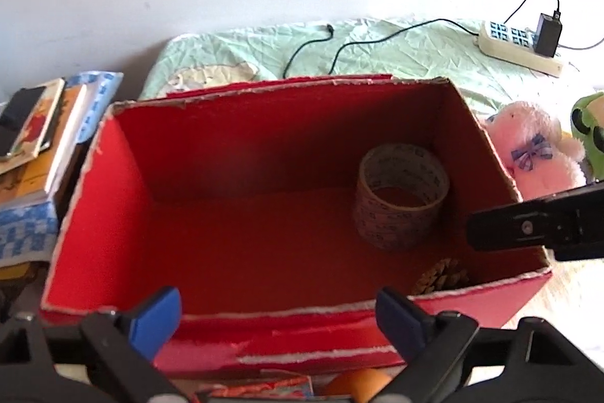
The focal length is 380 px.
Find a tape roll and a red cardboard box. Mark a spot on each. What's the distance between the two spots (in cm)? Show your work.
Tape roll: pixel (408, 167), depth ≈ 36.1 cm
Red cardboard box: pixel (222, 195), depth ≈ 39.3 cm
Difference in the image plane ≈ 18.7 cm
Depth difference = 39.3 - 36.1 = 3.2 cm
Distance = √(difference in the image plane² + depth difference²) = √(18.7² + 3.2²) = 19.0 cm
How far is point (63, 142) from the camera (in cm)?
48.8
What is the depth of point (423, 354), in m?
0.076
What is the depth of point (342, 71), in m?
0.541
